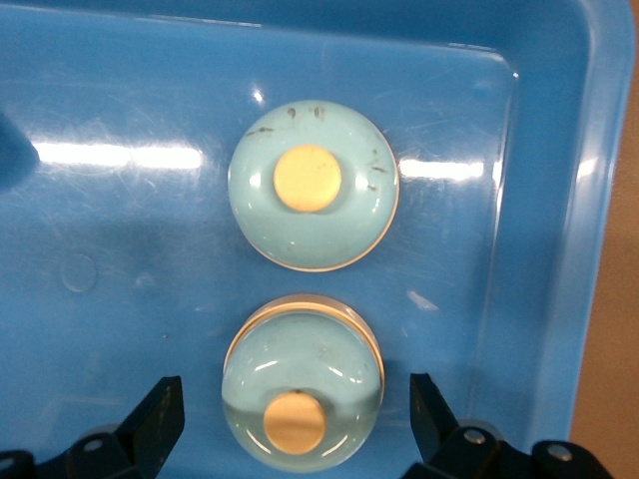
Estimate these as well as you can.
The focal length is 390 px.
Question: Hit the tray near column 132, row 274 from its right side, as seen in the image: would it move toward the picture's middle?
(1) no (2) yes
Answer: (1) no

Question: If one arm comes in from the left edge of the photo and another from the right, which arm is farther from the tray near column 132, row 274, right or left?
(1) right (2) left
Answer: (1) right

